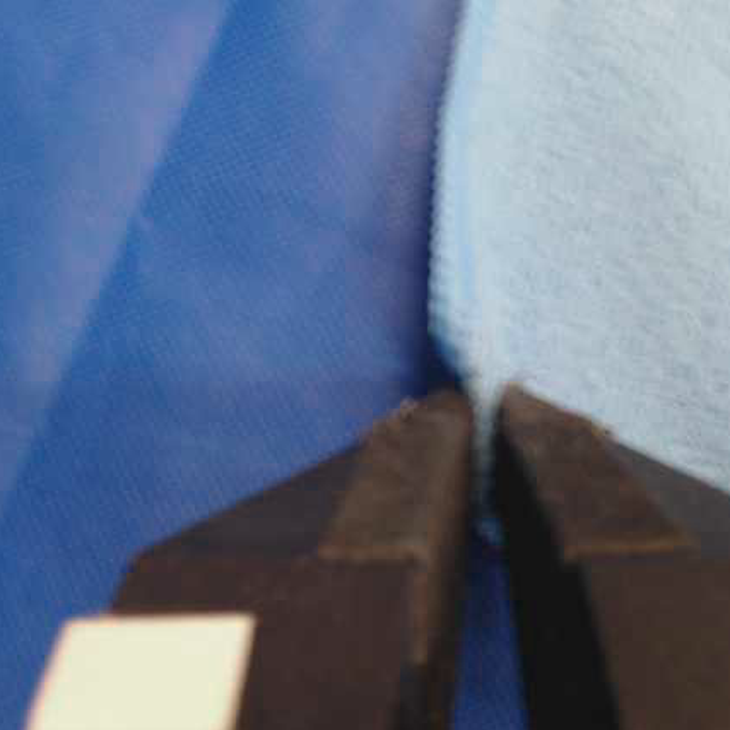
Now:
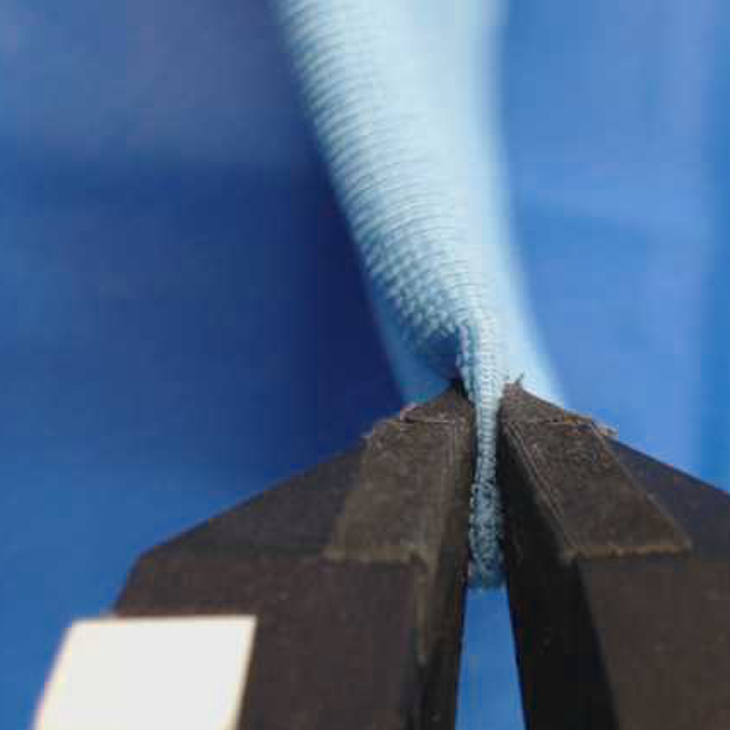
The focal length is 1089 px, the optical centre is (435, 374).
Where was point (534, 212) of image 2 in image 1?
out of view
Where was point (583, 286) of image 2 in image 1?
out of view
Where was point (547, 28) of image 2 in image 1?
out of view
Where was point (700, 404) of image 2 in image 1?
out of view
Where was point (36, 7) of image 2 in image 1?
out of view
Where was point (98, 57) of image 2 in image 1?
out of view
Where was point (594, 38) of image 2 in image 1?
out of view
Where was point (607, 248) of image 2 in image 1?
out of view
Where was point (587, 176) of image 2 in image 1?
out of view
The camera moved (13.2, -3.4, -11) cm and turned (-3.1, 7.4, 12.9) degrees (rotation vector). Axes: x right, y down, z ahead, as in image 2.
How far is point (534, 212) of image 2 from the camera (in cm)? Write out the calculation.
Match in image 1: out of view, so can't triangulate
Depth by eye ≈ 29.7 cm
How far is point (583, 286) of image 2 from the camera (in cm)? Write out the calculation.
Match in image 1: out of view, so can't triangulate
Depth by eye ≈ 29.5 cm
